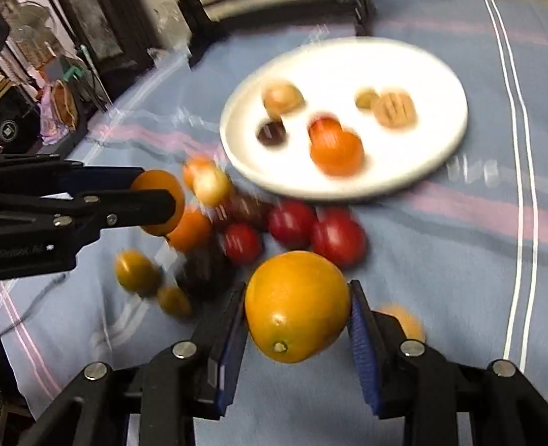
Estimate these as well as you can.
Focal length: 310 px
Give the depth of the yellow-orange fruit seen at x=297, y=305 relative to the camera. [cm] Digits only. 9.3
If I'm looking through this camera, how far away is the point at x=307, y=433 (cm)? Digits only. 16.6
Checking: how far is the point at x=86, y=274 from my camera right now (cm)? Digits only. 31.9
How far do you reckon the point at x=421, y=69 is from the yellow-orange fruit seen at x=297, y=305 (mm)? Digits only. 322
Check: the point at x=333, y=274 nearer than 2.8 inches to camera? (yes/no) No.
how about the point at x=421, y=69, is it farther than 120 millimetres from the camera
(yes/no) Yes.
